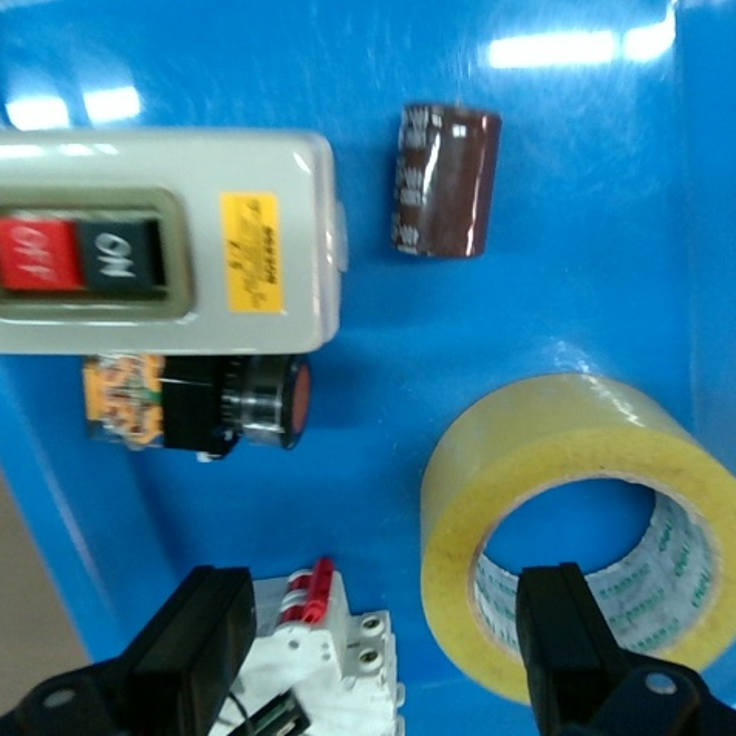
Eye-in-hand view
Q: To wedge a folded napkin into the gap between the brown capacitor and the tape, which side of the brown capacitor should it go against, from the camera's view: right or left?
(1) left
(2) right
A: (2) right
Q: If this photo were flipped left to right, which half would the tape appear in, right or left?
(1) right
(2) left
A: (2) left
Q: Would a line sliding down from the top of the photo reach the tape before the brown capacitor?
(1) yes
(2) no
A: (2) no
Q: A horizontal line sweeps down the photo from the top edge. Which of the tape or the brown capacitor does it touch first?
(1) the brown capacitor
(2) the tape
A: (1) the brown capacitor
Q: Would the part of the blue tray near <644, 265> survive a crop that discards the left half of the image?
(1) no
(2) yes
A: (2) yes
